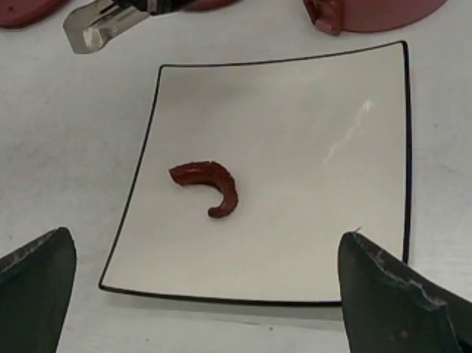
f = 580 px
From the look of it, the white plate seen at [311, 134] is 17.7 inches from the camera.
In this image, the depth of the dark-red curved sausage seen at [214, 175] is roughly 17.4 inches.
Aligning the TCP with the white plate seen at [311, 134] requires a shift to the right.
